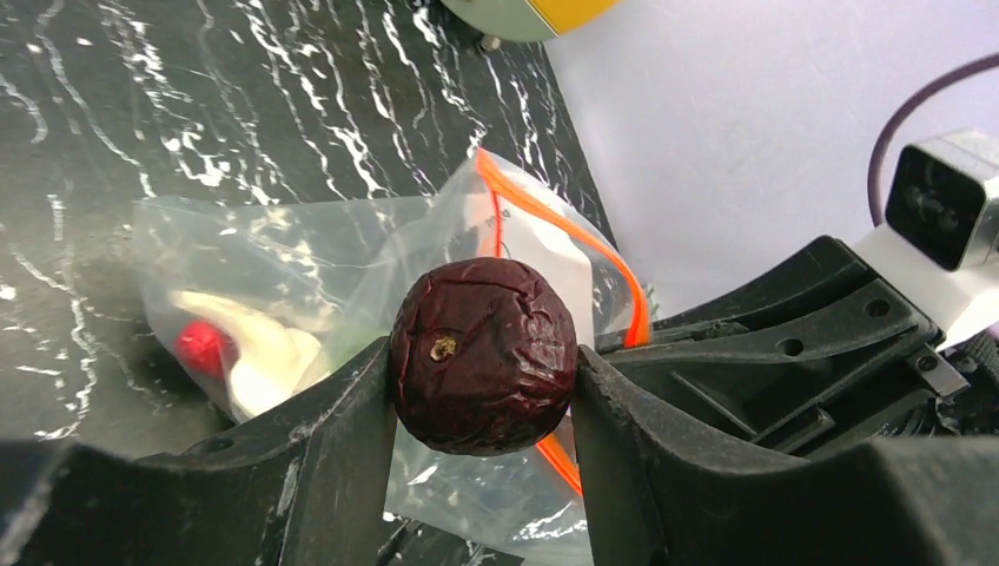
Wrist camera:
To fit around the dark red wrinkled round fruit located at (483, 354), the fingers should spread 4.6 centimetres.
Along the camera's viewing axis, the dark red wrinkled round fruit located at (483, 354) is 12.0 centimetres out.
